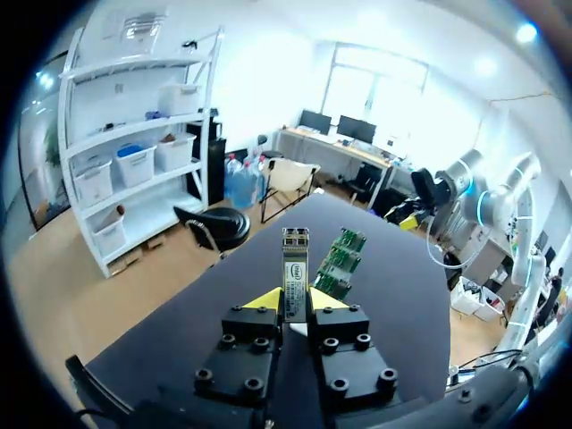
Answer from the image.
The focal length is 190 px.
**Question:** What's the distance from my viewpoint to the spot at (x=430, y=151)?
A: 2.3 metres
B: 1.2 metres
C: 4.4 metres
D: 0.6 metres
**Answer:** A: 2.3 metres

**Question:** What's the depth to the silver optical module near (x=294, y=264)?
A: 0.2 metres
B: 0.1 metres
**Answer:** B: 0.1 metres

**Question:** i need the depth for the spot at (x=340, y=78)
A: 2.6 metres
B: 1.1 metres
C: 1.7 metres
D: 4.0 metres
**Answer:** A: 2.6 metres

**Question:** Which of the two, the spot at (x=231, y=197) or the spot at (x=180, y=145), is further from the camera?
A: the spot at (x=231, y=197)
B: the spot at (x=180, y=145)
**Answer:** A: the spot at (x=231, y=197)

**Question:** depth check: the spot at (x=259, y=197) vs the spot at (x=209, y=333), which is farther
A: the spot at (x=209, y=333)
B: the spot at (x=259, y=197)
**Answer:** B: the spot at (x=259, y=197)

